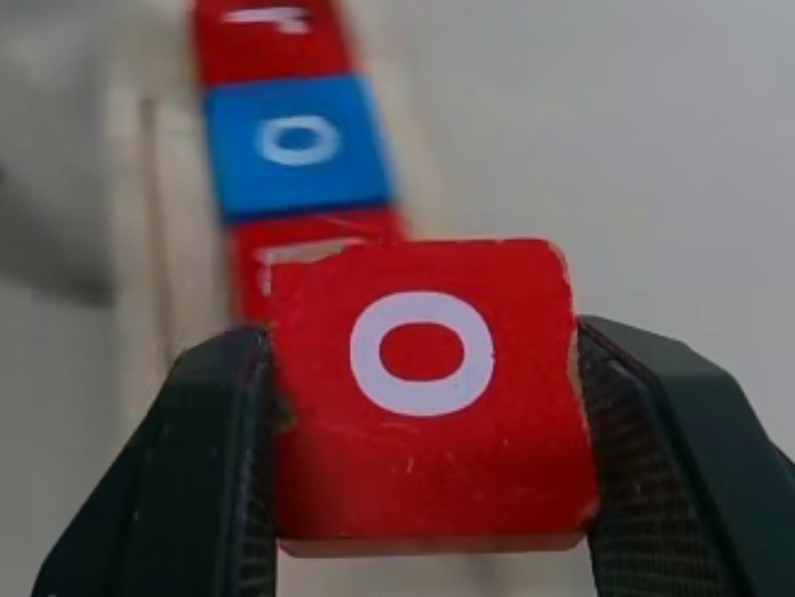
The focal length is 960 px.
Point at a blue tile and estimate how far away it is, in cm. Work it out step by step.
Location: (296, 146)
Edges: (210, 156), (378, 136)
Size in pixels = √((378 − 210)² + (156 − 136)²) = 169 px
Actual size ≈ 3.1 cm
Distance = focal length × actual size / size in pixels = 960 × 3.1 / 169 = 17.6 cm
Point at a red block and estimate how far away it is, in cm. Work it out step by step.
Location: (433, 436)
Edges: (285, 401), (577, 392)
Size in pixels = √((577 − 285)² + (401 − 392)²) = 292 px
Actual size ≈ 2.8 cm
Distance = focal length × actual size / size in pixels = 960 × 2.8 / 292 = 9.2 cm
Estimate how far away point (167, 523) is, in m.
0.067
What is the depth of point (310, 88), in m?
0.185
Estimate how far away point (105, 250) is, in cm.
17.2
